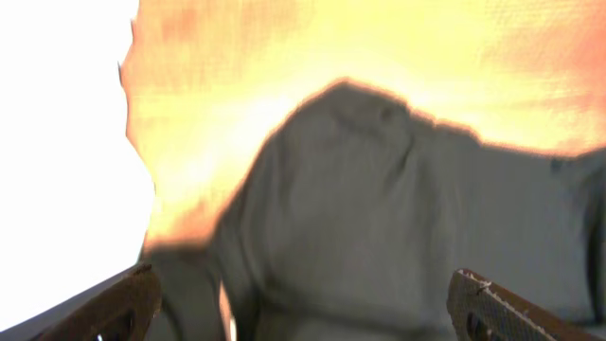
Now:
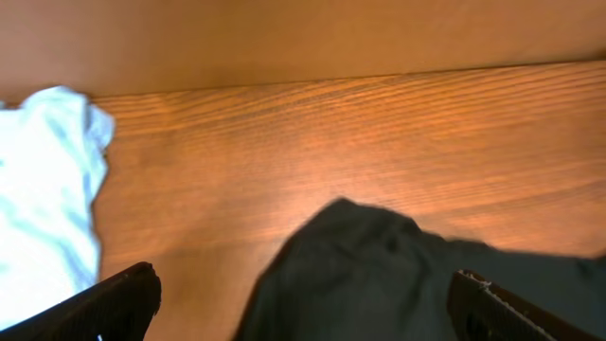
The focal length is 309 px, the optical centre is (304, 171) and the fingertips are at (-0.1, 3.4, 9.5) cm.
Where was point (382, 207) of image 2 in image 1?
[382, 94]
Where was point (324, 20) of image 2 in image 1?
out of view
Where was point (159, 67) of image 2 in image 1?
out of view
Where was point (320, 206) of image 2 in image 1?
[324, 86]
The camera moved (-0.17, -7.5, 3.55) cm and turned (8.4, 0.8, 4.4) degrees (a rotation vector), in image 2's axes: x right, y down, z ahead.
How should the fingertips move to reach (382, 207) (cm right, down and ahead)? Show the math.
Same point in image 1: (382, 94)
Lens distortion: small
Corrected for the turn = (382, 94) rotated by (-8.4, -0.8, -4.4) degrees = (371, 136)
Parallax in y = 136 - 207 = -71 px
Pixels from centre = 136 - 171 = -35 px
Depth = (focal length * move down - pixels from centre * move ahead) / parallax = (309 * (-7.5) - (-35) * 3.55) / (-71) = (-2317.5 - (-124.25)) / (-71) = -2193.25 / (-71) = 30.9 cm
Right of the camera = (x - centre x) * depth / focal length = (382 - 304) * 30.9 / 309 = 7.8 cm
Down from the camera = (y - centre y) * depth / focal length = (207 - 171) * 30.9 / 309 = 3.6 cm
From the fingertips = (right, down, depth) - fingertips = (7.8, 3.6, 30.9) - (-0.1, 3.4, 9.5) = (7.9, 0.2, 21.4) cm
Is that point where the fingertips would close? no
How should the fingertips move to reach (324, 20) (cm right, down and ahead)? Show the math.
Same point in image 1: out of view, so can't triangulate
Depth by eye: about 24.7 cm
Right of the camera = (x - centre x) * depth / focal length = (324 - 304) * 24.7 / 309 = 1.6 cm
Down from the camera = (y - centre y) * depth / focal length = (20 - 171) * 24.7 / 309 = -12.1 cm
From the fingertips = (right, down, depth) - fingertips = (1.6, -12.1, 24.7) - (-0.1, 3.4, 9.5) = (1.7, -15.5, 15.2) cm
Is that point where the fingertips would close? no
